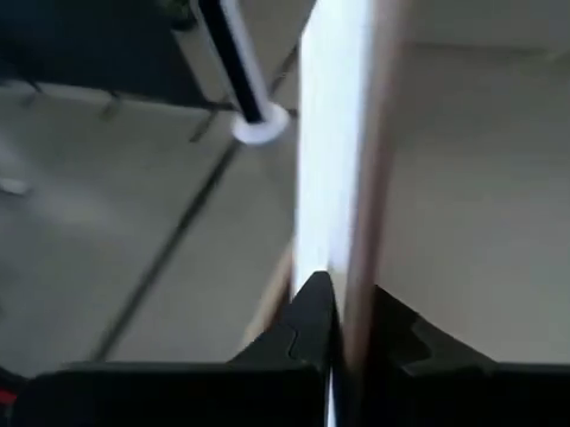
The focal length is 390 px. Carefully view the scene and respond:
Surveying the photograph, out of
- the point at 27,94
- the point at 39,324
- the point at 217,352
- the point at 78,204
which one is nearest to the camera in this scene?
the point at 217,352

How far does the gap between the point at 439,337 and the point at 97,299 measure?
71.27 inches

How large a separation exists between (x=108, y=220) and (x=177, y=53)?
0.959 meters

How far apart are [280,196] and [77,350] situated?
1.013 metres

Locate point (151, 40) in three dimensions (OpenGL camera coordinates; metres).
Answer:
(-0.719, 0.933, -2.112)

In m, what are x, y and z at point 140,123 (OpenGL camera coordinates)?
(-0.865, 0.539, -2.360)

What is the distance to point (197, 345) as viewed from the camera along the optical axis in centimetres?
139.2

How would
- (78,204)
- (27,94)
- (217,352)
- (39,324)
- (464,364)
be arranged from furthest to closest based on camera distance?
1. (27,94)
2. (78,204)
3. (39,324)
4. (217,352)
5. (464,364)

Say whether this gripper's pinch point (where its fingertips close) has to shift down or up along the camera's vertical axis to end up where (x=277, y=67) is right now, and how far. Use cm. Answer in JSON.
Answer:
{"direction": "up", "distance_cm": 87.5}

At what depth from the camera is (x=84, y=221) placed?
1970 millimetres

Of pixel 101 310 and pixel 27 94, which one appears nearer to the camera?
pixel 101 310

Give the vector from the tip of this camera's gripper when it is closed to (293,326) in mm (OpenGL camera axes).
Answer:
(-14, 0, 41)

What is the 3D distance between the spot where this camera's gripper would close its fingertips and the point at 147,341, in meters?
1.519

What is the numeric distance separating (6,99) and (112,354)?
251.3cm

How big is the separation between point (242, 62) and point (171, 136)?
721 mm

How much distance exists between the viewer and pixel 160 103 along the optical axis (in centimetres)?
244.4

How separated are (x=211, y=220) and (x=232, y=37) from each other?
2.562 feet

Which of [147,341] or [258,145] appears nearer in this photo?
[147,341]

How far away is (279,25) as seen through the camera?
2529 mm

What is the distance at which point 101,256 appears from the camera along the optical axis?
1.792 m

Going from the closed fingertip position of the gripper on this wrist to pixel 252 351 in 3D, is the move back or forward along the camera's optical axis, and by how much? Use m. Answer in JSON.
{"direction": "back", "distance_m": 0.049}

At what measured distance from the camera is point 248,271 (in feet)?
5.020

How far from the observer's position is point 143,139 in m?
2.255

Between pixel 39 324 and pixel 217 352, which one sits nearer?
pixel 217 352

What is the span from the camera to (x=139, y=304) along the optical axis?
157.3cm

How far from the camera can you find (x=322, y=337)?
0.212 feet

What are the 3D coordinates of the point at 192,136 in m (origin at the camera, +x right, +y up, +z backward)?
(-0.506, 0.423, -2.159)
